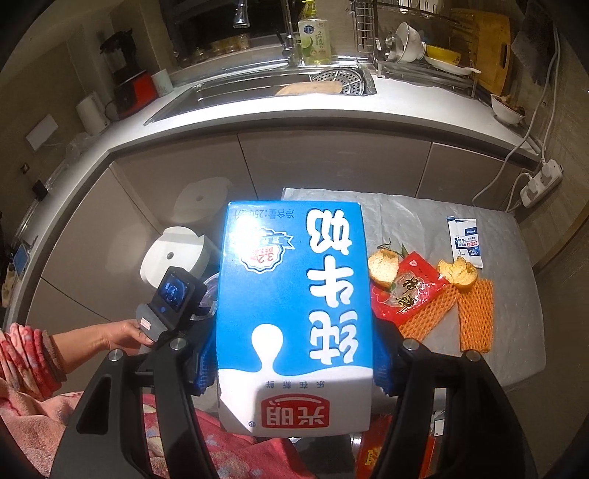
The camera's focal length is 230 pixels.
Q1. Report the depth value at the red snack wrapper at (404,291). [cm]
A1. 30.4

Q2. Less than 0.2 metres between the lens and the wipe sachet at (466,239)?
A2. no

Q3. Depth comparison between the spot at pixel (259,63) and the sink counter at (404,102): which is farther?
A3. spot at pixel (259,63)

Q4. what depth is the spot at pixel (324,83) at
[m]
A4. 0.589

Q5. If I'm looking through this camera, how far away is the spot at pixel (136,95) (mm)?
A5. 714

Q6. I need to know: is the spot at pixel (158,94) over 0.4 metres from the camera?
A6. yes

